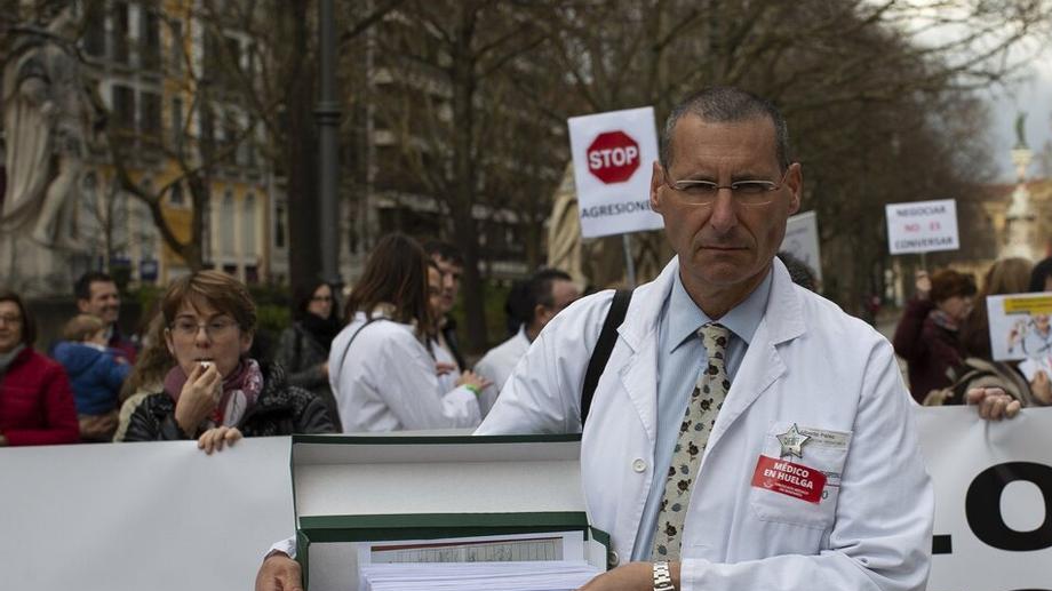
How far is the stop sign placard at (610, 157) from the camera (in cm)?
1015.6
